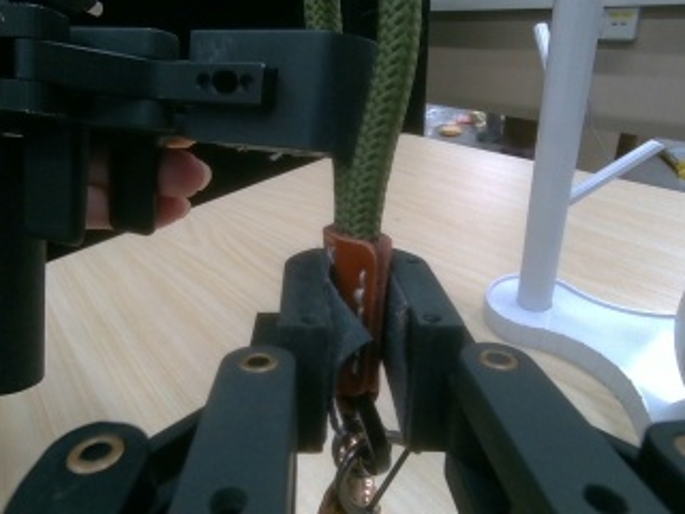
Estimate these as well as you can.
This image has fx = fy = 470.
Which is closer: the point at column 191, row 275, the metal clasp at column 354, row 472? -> It looks like the metal clasp at column 354, row 472 is nearer.
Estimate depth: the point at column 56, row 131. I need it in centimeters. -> Close to 10.7 centimeters.
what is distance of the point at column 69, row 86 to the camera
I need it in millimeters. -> 88 millimeters from the camera.
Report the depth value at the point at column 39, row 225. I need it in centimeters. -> The point at column 39, row 225 sits about 11.4 centimeters away.
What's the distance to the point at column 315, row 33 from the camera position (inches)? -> Somewhere near 3.6 inches.
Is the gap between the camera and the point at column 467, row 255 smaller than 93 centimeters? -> Yes
